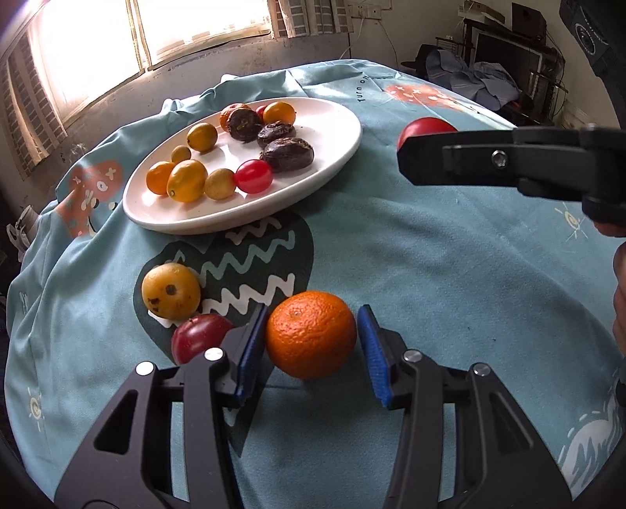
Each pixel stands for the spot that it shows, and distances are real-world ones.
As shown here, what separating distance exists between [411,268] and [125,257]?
0.784 feet

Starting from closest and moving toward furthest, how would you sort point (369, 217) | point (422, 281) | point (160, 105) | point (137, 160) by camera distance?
point (422, 281), point (369, 217), point (137, 160), point (160, 105)

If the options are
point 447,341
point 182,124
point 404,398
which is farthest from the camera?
point 182,124

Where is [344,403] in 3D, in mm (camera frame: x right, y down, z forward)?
(16, 78, 102)

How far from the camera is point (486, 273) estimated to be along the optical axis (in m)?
0.129

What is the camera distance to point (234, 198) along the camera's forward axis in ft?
0.631

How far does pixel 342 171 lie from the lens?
205 mm

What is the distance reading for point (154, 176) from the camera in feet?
0.637

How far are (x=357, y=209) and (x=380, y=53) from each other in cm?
125.8

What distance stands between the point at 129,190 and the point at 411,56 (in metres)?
1.465

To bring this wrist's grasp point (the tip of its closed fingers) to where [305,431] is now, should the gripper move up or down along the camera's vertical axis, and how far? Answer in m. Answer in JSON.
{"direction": "down", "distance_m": 0.056}

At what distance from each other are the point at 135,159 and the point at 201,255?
252mm

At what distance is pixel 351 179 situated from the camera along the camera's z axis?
0.647 ft

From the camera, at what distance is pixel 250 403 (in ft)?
0.345

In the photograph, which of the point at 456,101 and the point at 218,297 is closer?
the point at 218,297

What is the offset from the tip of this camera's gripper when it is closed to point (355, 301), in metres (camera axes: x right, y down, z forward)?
(0.024, -0.005, 0.004)

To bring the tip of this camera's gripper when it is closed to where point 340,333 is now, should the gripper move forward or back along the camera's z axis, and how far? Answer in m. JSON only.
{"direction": "back", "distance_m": 0.034}

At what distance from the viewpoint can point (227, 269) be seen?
0.497 ft

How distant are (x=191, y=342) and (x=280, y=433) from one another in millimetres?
64

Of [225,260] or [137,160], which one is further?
[137,160]

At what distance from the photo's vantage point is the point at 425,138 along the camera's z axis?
0.072m

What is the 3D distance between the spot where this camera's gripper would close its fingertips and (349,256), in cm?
4.3

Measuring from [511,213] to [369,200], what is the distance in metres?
0.135

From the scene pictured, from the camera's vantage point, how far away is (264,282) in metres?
0.145

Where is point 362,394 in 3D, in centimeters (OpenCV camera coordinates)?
(2.5, 7.4, 10.4)

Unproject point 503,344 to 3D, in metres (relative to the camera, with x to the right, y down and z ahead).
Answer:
(0.116, 0.058, 0.104)

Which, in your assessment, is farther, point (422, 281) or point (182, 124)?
point (182, 124)
